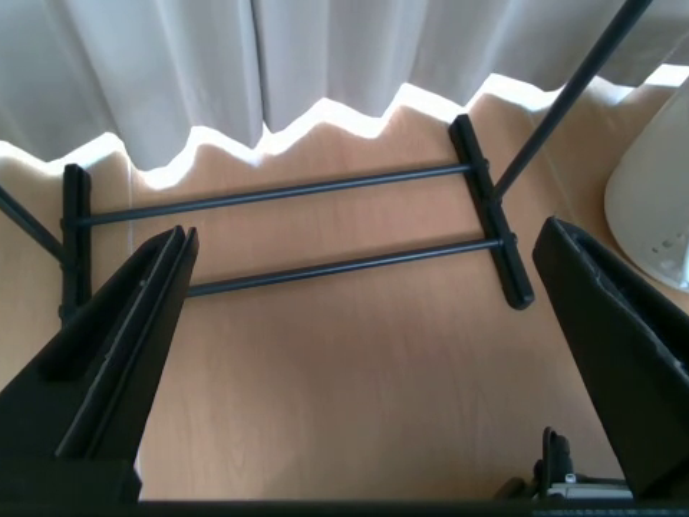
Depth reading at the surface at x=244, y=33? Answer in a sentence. I'd say 68.5 cm.
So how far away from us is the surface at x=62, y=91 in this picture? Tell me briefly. Roughly 75.1 cm.
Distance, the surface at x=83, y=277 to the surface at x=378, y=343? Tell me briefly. Just about 51.2 cm.
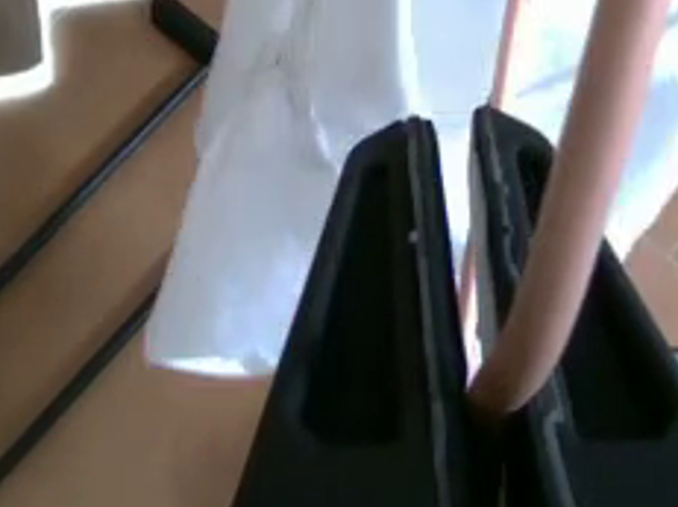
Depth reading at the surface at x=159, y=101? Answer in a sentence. I'd say 126.6 cm.
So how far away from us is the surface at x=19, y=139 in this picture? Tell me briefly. Roughly 125.6 cm.
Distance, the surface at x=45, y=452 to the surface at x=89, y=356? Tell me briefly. Just about 12.2 cm.
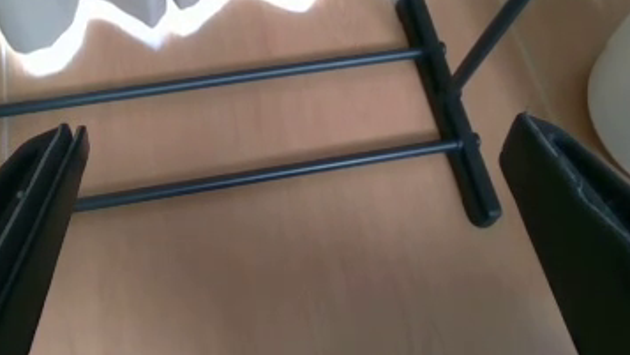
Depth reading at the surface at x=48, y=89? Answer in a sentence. I'd say 84.1 cm.
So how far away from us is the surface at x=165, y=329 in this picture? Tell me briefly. Roughly 73.7 cm.
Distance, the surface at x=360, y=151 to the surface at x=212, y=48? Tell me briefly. Just about 28.9 cm.
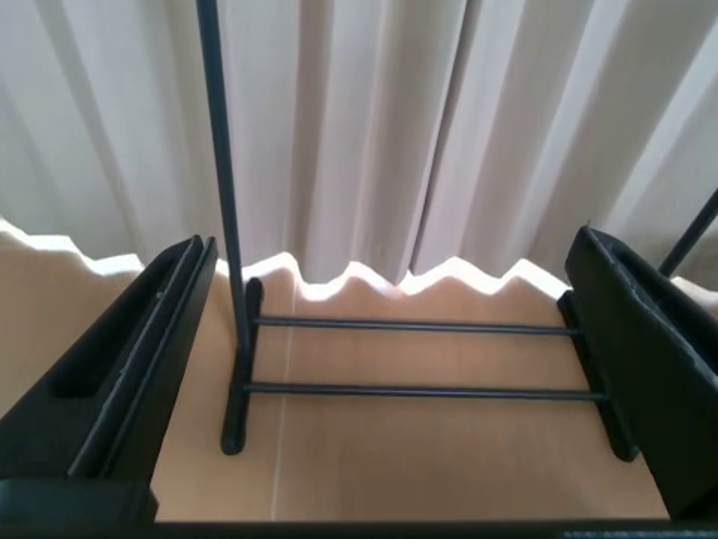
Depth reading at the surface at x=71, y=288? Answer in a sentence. I'd say 114.0 cm.
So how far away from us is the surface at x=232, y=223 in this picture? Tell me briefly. Roughly 76.5 cm.
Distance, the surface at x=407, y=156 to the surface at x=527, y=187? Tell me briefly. Just about 26.2 cm.
